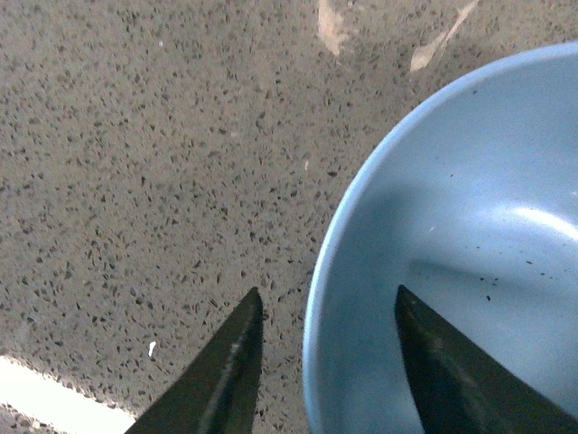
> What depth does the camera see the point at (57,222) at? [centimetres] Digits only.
12.9
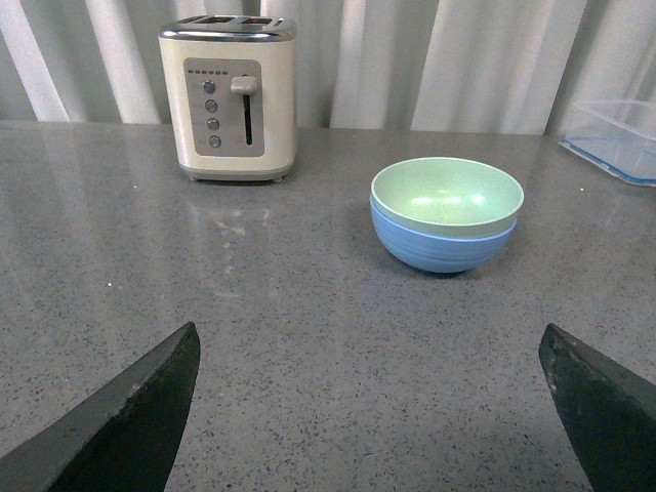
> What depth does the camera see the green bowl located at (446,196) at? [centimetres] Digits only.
44.2
